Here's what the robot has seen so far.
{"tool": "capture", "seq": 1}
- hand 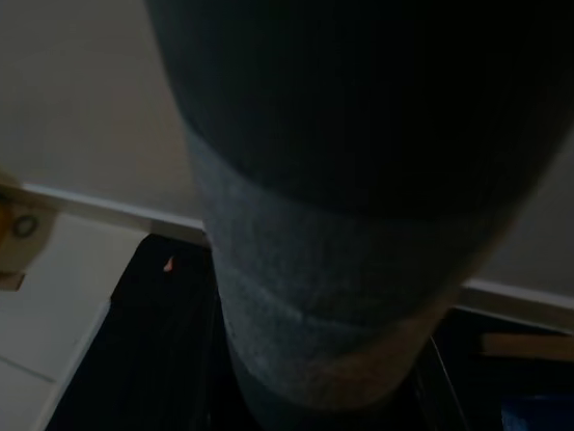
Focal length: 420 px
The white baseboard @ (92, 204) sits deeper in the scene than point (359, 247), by 30.7 inches.
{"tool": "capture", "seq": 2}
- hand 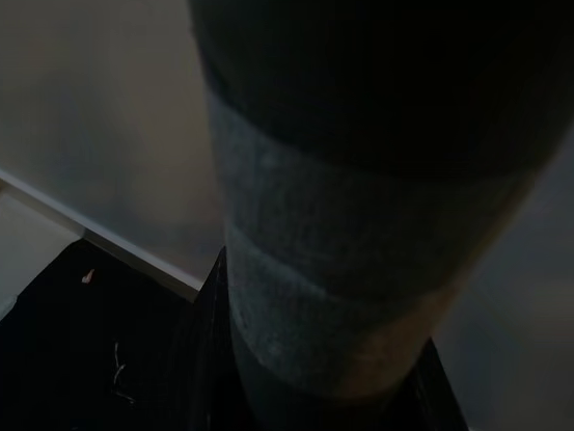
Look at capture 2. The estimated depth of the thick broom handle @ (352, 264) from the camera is 1.9 inches.
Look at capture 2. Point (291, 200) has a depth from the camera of 1.8 inches.
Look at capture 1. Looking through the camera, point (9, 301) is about 33.3 inches away.
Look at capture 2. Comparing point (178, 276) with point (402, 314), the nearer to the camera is point (402, 314).
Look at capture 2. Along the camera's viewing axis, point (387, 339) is 2.2 inches out.
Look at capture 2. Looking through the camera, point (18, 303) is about 29.8 inches away.
